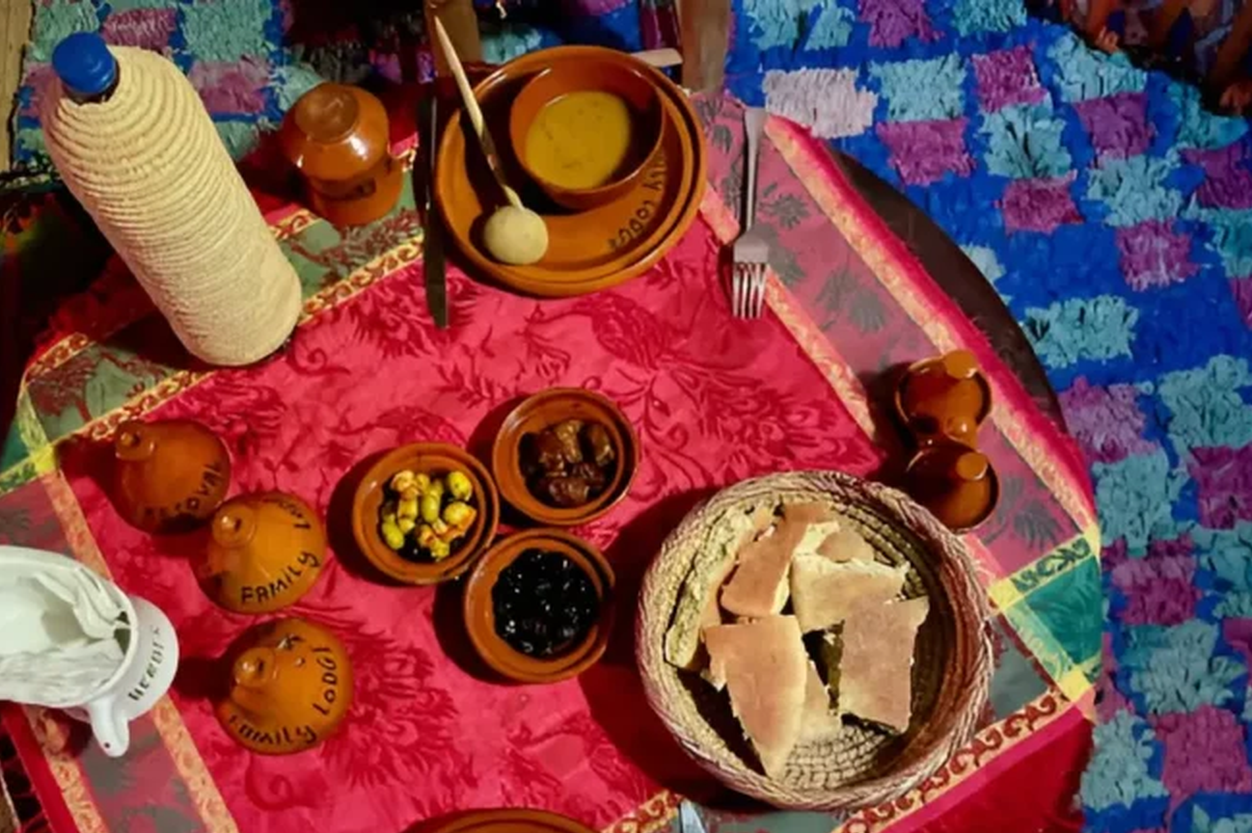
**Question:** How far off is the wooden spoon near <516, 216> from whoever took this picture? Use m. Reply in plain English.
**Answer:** About 1.43m.

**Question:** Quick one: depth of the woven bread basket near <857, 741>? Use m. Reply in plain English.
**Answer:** Estimated at 1.34m.

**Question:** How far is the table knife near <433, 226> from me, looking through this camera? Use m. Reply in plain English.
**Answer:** Looks like 1.48m.

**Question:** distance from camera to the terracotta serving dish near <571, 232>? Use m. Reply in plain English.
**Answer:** That's 1.46m.

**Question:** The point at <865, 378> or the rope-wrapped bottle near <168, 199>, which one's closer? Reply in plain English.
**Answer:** The rope-wrapped bottle near <168, 199>, it seems.

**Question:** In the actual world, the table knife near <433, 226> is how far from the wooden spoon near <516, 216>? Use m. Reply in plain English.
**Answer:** Close to 0.09m.

